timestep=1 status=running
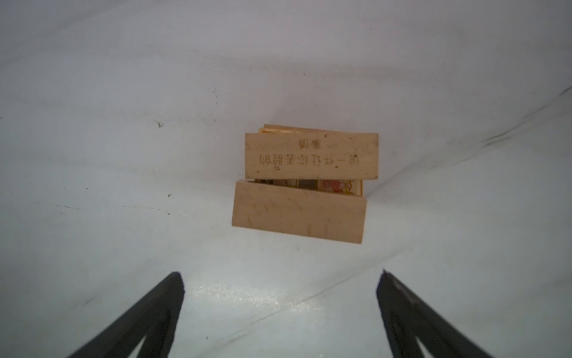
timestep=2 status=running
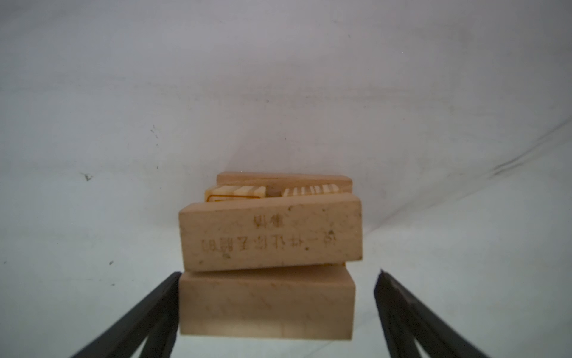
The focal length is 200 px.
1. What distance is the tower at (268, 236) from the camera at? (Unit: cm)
I'd estimate 8.3 cm.
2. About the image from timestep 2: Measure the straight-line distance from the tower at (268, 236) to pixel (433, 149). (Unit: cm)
Straight line: 11.4 cm.
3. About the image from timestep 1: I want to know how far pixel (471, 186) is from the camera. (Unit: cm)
Estimated at 15.4 cm.
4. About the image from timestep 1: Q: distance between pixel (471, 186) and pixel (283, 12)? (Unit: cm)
~19.1 cm
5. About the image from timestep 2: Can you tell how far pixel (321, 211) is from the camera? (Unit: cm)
Approximately 8.2 cm.
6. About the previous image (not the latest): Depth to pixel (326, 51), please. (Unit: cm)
Approximately 15.3 cm.
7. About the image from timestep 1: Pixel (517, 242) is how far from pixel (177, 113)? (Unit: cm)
Straight line: 27.9 cm.
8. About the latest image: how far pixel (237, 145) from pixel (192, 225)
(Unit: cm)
About 5.4 cm, straight-line.
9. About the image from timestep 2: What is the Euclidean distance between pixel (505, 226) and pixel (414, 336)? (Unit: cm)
~11.6 cm
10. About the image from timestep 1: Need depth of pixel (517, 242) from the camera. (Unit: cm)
Estimated at 15.4 cm.
